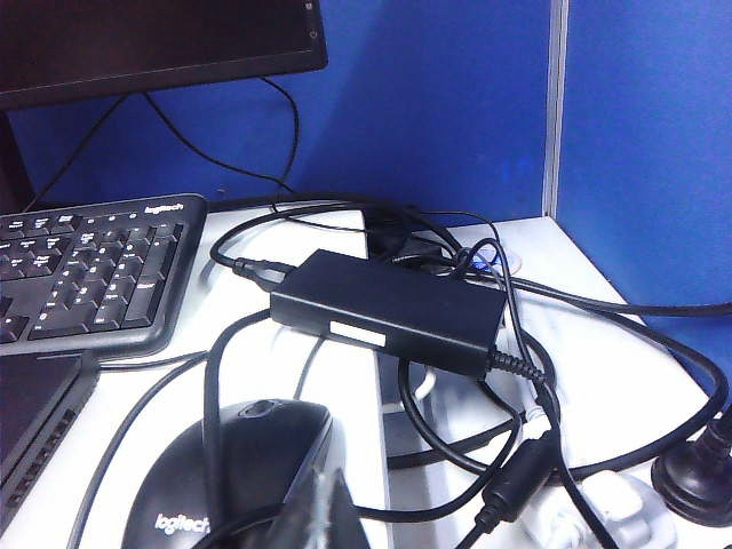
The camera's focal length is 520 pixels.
1. Which of the spot at pixel (684,506) and the spot at pixel (387,212) is at the greater distance from the camera?
The spot at pixel (387,212) is farther.
2. Who's closer to the camera, the spot at pixel (31,522) or the spot at pixel (28,310)?
The nearer one is the spot at pixel (31,522).
3. Estimate how far from the lens the spot at pixel (339,56) is. Report lengths in inches.
The depth is 18.9 inches.
4. The spot at pixel (175,297) — depth? Report lengths in inches.
The spot at pixel (175,297) sits about 13.5 inches away.
